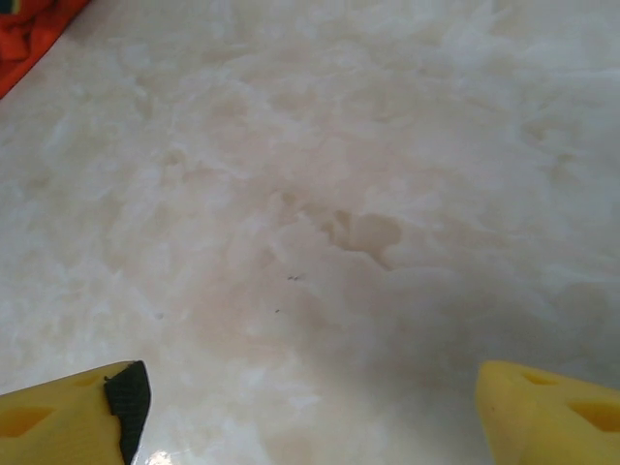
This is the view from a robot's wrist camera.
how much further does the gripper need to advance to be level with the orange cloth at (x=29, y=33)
33.1 cm
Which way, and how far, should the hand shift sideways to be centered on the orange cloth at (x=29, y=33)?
26.0 cm to the left
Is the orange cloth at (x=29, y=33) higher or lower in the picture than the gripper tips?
higher
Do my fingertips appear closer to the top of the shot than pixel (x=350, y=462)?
yes
